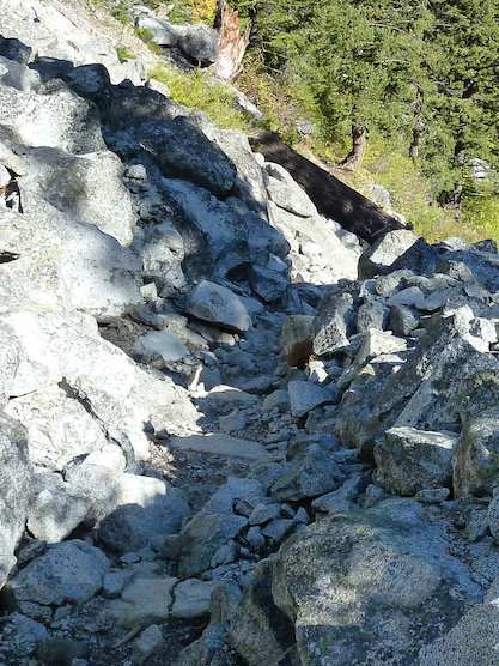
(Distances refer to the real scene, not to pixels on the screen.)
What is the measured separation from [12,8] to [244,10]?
9616 millimetres

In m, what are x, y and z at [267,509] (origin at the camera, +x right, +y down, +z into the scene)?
(0.15, 1.36, 6.77)

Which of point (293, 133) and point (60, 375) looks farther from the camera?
point (293, 133)

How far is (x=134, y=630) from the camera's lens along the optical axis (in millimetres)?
6004

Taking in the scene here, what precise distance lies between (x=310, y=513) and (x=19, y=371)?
9.98ft

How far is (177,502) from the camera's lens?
304 inches

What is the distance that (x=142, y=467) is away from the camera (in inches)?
331

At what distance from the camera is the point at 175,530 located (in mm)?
7373

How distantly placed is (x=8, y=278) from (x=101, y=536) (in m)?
3.19

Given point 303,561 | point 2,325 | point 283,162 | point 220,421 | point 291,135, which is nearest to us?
point 303,561

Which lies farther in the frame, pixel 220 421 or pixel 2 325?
pixel 220 421

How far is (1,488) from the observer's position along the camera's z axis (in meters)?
6.13

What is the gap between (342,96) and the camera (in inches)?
976

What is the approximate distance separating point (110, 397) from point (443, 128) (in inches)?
850

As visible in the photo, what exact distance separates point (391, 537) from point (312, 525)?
1.68 feet

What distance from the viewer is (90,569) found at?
6.42 m

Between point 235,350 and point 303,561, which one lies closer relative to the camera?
point 303,561

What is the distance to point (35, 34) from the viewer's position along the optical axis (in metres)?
16.4

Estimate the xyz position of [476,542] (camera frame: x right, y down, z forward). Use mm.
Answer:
(1339, 1223, 5046)

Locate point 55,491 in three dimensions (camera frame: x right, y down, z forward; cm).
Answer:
(-150, 123, 693)

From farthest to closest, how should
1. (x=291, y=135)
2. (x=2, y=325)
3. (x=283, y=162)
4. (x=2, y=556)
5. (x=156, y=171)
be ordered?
(x=291, y=135) → (x=283, y=162) → (x=156, y=171) → (x=2, y=325) → (x=2, y=556)

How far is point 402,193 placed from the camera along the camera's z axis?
25.9m

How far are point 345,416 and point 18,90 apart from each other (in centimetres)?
718
